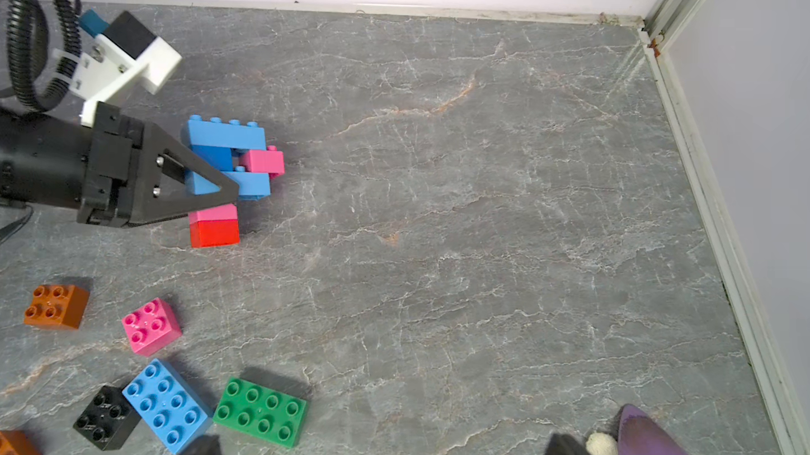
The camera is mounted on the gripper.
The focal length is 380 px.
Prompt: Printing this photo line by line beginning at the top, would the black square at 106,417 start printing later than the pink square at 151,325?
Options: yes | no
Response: yes

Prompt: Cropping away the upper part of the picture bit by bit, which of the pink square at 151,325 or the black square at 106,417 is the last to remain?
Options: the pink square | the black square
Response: the black square

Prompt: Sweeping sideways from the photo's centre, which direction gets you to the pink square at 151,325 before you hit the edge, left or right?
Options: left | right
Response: left

